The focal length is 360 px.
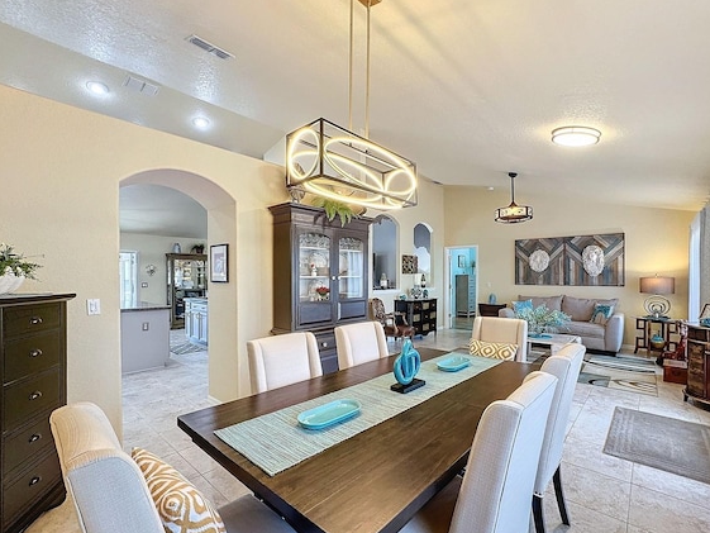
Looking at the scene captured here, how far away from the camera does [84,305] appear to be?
8.68 ft

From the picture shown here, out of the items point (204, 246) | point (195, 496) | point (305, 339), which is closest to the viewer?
point (195, 496)

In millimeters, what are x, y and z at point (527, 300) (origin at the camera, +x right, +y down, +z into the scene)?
(3511, 702, 7149)

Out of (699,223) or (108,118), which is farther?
(699,223)

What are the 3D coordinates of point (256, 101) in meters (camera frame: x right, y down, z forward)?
(-0.81, -1.36, 3.10)

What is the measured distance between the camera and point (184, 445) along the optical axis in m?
2.90

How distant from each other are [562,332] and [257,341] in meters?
5.94

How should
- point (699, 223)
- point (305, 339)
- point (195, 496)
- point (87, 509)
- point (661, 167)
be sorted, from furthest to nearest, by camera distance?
point (699, 223) → point (661, 167) → point (305, 339) → point (195, 496) → point (87, 509)

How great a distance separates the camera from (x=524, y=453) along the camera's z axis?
3.59 feet

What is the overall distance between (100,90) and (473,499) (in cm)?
517

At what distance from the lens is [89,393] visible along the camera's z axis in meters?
2.66

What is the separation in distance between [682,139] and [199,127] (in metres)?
5.39

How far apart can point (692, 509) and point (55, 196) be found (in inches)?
174

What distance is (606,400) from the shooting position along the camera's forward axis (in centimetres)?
370

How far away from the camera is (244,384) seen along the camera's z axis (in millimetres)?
3537

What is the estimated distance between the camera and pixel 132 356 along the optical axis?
5.15 m

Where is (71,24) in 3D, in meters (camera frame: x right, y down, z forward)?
(-1.59, -1.35, 2.16)

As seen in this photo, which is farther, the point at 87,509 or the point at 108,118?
the point at 108,118

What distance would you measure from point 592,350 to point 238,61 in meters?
6.60

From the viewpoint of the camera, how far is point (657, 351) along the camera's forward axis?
5561mm

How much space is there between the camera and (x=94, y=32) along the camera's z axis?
7.30 feet

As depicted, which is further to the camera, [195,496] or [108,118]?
[108,118]

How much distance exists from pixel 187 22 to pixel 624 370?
20.3 ft
